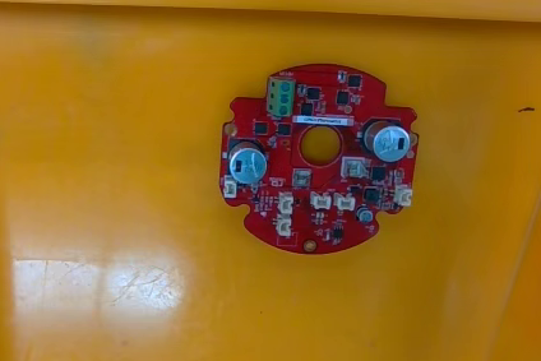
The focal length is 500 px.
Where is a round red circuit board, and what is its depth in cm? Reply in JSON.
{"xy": [315, 157], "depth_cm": 23.4}
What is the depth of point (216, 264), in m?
0.264
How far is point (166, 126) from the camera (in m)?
0.235
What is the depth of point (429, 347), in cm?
29.1
